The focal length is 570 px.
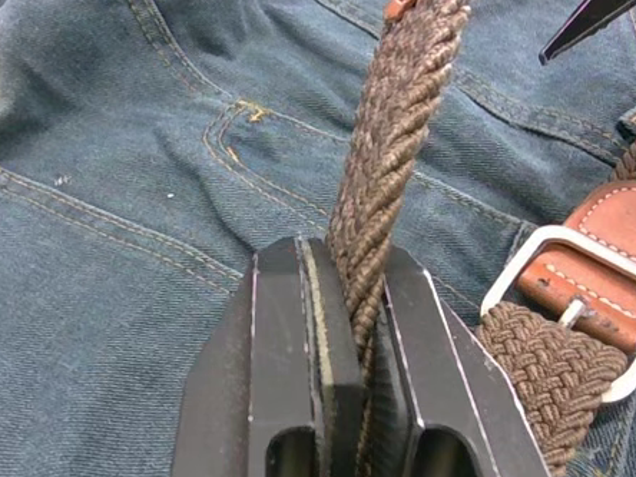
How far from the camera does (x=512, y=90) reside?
239 mm

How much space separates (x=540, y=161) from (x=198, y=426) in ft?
0.605

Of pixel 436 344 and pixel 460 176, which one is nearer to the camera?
pixel 436 344

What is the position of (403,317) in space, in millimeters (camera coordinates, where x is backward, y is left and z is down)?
(-67, -10, 9)

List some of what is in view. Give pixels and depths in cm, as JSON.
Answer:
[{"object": "braided belt", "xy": [406, 123], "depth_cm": 6.9}]

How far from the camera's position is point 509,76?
0.245 meters

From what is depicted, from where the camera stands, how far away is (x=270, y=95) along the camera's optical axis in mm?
254

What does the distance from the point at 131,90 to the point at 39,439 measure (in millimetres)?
156

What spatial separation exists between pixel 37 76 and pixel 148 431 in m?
0.162

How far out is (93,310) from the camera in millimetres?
186

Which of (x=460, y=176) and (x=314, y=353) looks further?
(x=460, y=176)

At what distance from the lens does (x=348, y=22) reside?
284 millimetres

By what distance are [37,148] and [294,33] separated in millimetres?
132

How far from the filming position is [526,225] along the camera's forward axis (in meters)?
0.188

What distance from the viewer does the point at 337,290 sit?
0.072 metres

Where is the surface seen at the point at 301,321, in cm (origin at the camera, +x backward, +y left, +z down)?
(-6.6, 0.2, 1.0)

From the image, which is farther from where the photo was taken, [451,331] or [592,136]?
[592,136]

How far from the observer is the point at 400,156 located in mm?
69
